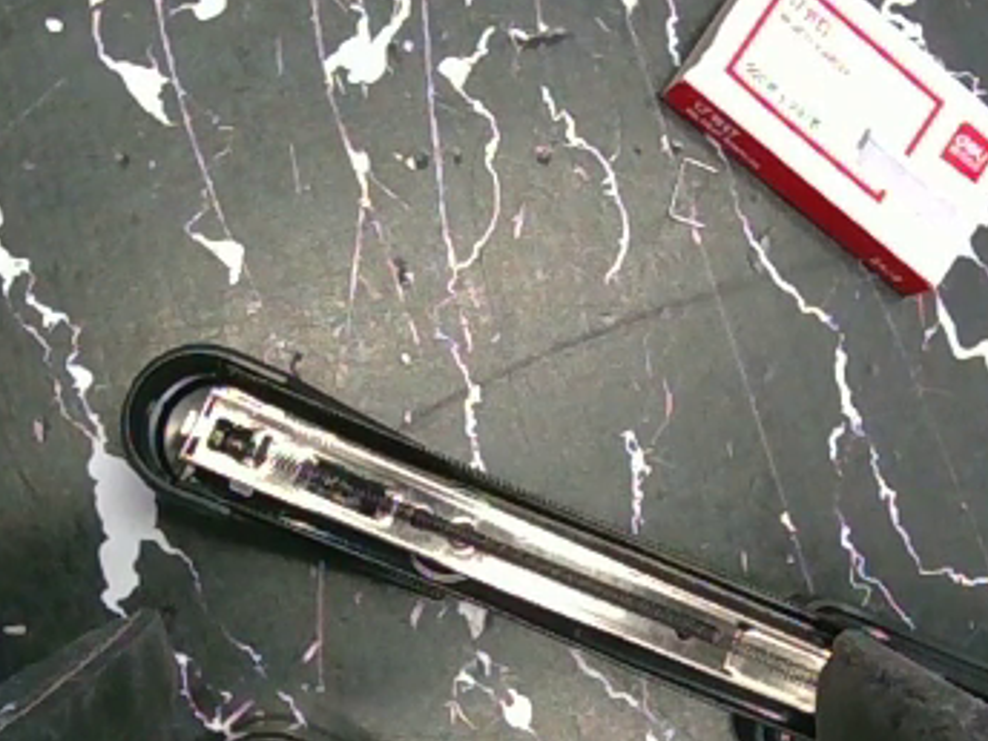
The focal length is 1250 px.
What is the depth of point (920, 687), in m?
0.12
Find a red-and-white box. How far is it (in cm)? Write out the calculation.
Position in the image: (817, 93)
Endpoints: (721, 14), (982, 226)
Size in pixels = sqrt((982 - 721)**2 + (226 - 14)**2) = 336 px
True size ~ 7.0 cm
Depth = focal length * true size / size in pixels = 1250 * 7.0 / 336 = 26.0 cm
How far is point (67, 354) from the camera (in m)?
0.23
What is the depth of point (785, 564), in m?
0.26
